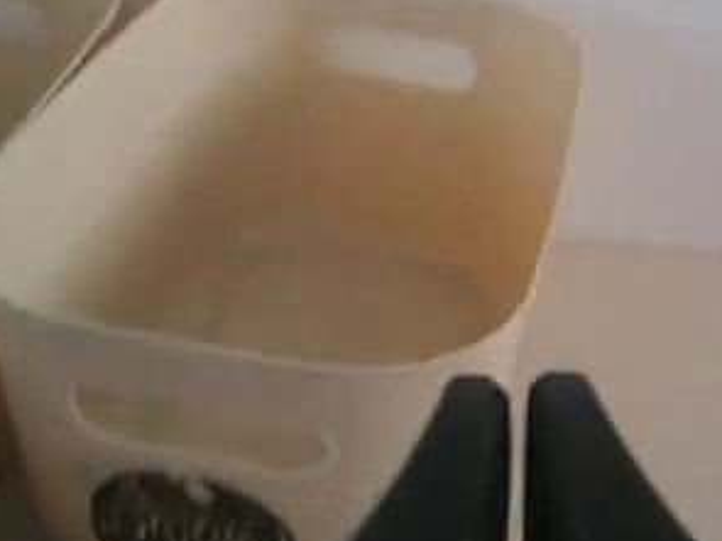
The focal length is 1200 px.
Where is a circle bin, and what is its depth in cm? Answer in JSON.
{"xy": [280, 236], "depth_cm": 59.9}
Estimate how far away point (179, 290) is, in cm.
54.4
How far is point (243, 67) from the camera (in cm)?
54.7
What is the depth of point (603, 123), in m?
0.58
